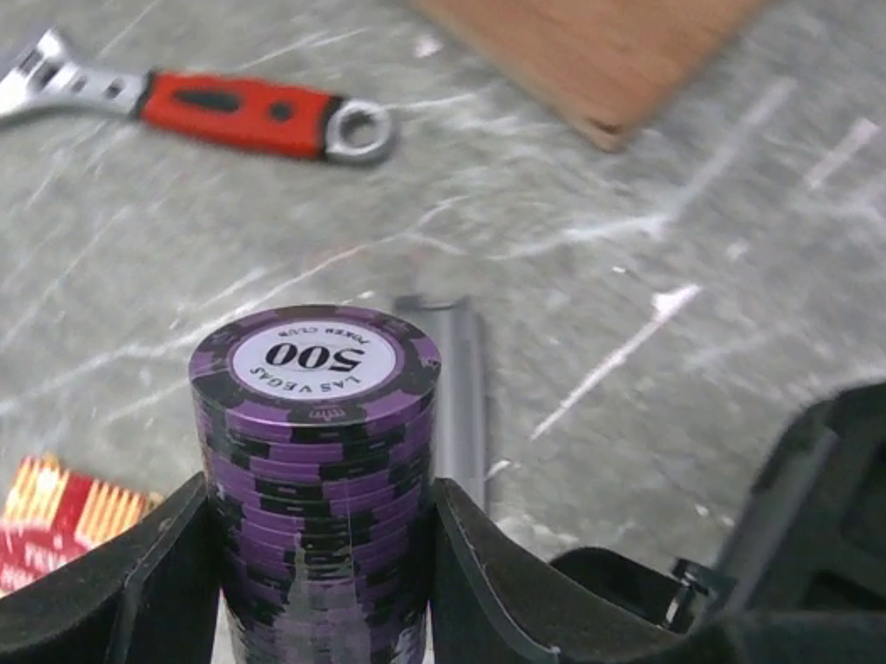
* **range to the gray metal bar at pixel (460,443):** 0.31 metres
